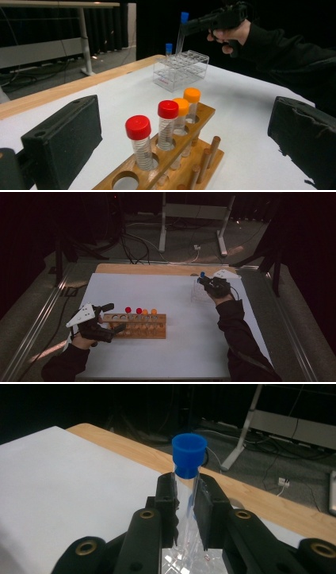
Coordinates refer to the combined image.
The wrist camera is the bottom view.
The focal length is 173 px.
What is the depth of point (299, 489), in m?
1.247
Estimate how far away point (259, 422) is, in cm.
140.8
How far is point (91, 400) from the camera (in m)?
1.361
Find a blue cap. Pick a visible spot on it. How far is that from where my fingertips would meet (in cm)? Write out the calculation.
Where the fingertips would meet: at (181, 488), depth ~ 11.2 cm
Blue cap: at (189, 455), depth ~ 6.5 cm
Ahead = object depth - fingertip depth = 6.5 - 11.2 = -4.7 cm
Right of the fingertips ~ -0.1 cm
Down from the fingertips ~ -1.5 cm
Distance = sqrt(ahead**2 + right**2 + down**2) = sqrt((-4.7)**2 + (-0.1)**2 + (-1.5)**2) = 4.9 cm
